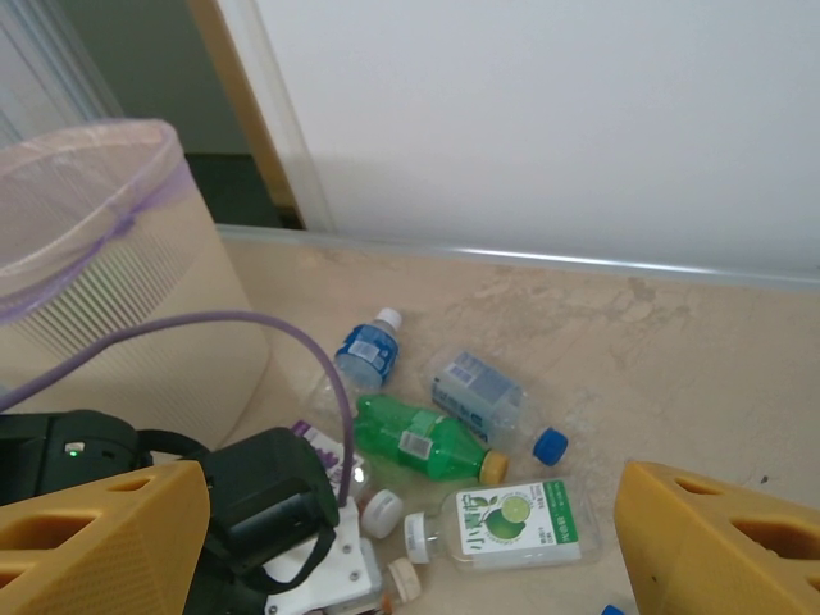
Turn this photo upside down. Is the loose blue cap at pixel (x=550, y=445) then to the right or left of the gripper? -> Left.
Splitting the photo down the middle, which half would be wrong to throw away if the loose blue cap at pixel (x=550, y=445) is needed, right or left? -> Right.
